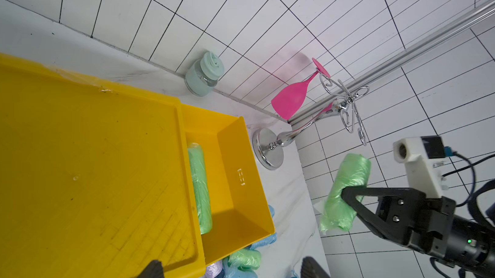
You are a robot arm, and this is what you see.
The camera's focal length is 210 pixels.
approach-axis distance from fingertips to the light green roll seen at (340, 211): 16 cm
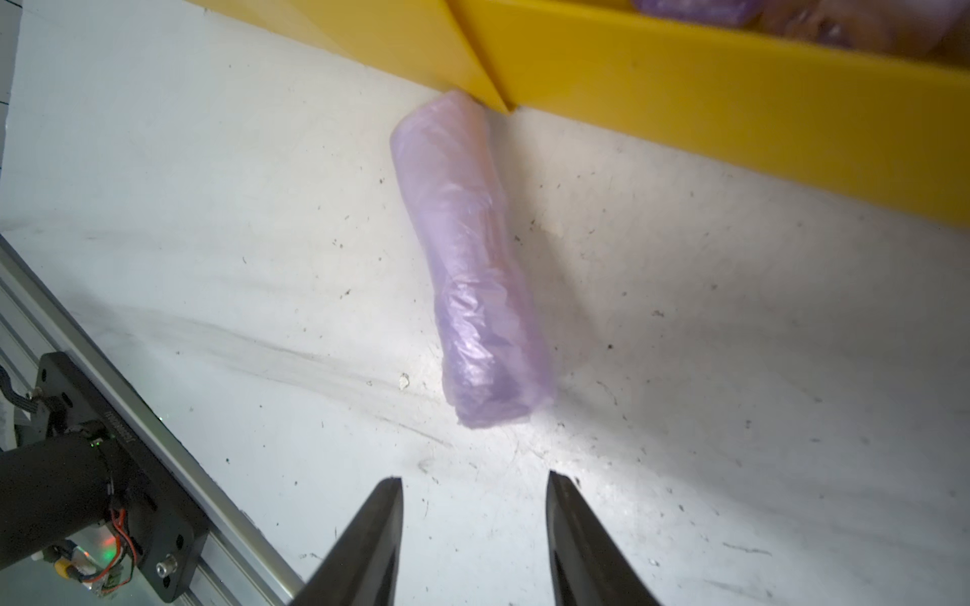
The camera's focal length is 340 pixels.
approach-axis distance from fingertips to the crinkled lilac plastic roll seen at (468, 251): 5 cm
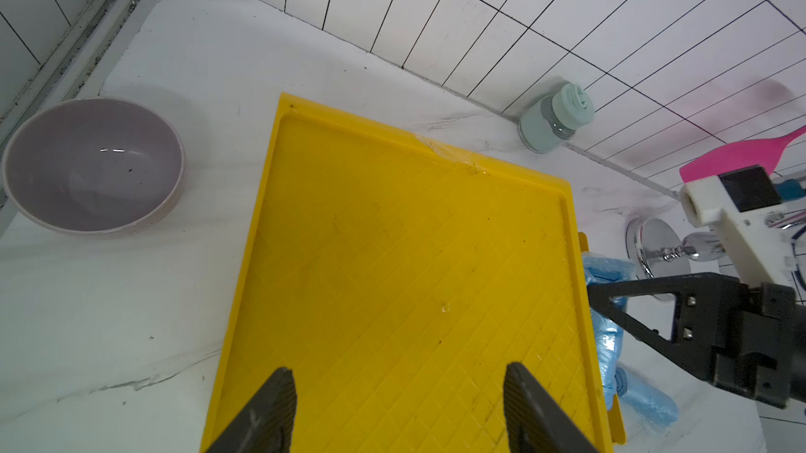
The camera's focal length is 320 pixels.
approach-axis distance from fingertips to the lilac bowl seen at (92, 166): 21 cm
